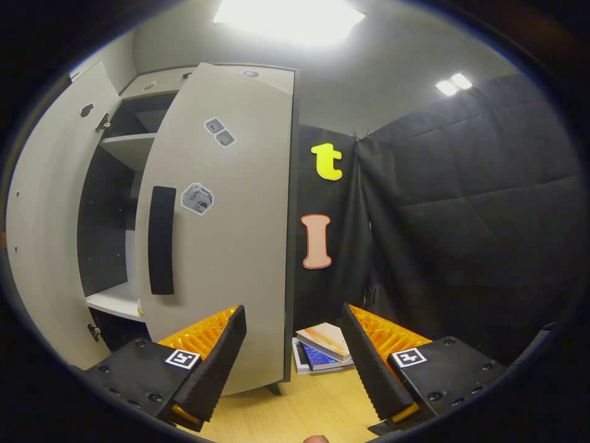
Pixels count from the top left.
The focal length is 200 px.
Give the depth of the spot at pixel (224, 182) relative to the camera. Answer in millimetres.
284
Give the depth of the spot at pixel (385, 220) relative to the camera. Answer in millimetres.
916
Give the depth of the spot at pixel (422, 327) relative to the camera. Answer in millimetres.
608
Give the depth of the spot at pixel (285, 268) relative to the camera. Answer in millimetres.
331
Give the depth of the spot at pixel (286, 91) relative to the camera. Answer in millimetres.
373
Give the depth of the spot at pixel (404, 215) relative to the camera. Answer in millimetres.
806
